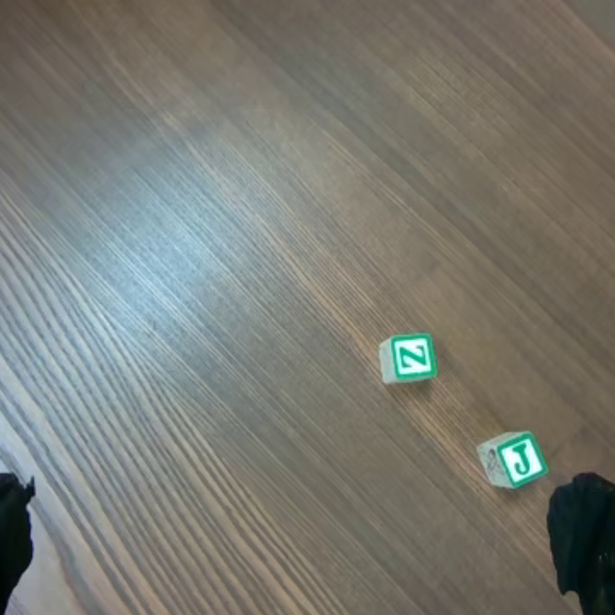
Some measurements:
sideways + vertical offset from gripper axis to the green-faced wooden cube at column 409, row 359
0.073 m right, then 0.127 m down.
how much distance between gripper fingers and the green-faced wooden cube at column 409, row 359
0.296 m.
